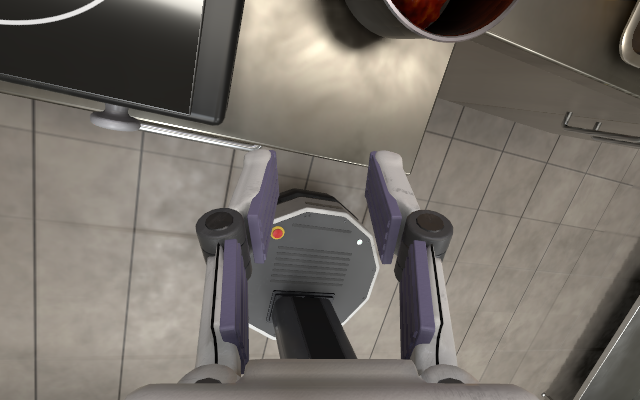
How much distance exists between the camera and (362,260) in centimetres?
120.3

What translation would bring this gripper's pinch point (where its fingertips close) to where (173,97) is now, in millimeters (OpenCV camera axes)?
(-100, -66, 81)

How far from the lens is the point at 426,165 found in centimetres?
143.2

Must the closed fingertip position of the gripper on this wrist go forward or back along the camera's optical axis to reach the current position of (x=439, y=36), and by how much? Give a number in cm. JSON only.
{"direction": "forward", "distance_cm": 9.6}

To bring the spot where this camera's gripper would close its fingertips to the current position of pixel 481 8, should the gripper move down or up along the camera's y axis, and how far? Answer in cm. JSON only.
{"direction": "up", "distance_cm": 15.3}

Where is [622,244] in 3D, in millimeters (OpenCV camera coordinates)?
(1908, 281, 2035)

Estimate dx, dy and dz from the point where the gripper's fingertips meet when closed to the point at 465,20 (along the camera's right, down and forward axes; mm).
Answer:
(120, -146, 133)

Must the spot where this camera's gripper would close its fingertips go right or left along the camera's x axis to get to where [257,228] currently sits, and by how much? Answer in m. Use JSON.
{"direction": "left", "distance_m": 0.022}

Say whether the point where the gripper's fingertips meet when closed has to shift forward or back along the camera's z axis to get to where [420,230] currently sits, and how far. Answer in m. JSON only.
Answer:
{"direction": "back", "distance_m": 0.037}

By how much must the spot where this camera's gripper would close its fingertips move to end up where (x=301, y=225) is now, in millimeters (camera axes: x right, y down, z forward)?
(-63, 89, 944)

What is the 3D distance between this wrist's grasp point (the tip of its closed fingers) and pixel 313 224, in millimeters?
961

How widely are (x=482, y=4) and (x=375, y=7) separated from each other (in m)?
0.10

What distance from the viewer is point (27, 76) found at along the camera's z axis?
0.19 metres

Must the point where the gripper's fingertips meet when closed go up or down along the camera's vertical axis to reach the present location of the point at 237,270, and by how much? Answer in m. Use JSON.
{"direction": "down", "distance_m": 0.023}

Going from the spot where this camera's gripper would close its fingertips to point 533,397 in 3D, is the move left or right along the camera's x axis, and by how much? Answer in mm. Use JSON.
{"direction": "right", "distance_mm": 33}

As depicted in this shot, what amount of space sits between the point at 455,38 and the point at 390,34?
2.41 inches

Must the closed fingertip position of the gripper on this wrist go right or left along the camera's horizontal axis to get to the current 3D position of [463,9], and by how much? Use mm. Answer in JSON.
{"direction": "right", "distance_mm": 125}

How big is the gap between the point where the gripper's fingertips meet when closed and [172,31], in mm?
156

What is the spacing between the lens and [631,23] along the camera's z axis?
35.7 centimetres

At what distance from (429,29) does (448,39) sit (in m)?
0.08
